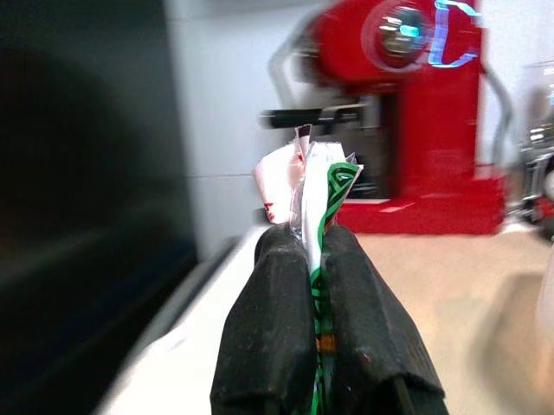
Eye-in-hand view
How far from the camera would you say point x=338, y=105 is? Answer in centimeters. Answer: approximately 48 cm
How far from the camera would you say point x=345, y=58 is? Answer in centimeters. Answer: approximately 42 cm
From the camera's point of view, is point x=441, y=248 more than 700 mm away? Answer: no
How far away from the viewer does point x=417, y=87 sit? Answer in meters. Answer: approximately 0.42 m
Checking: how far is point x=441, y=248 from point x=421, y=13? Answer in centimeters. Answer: approximately 27 cm
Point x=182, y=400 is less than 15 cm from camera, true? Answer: no
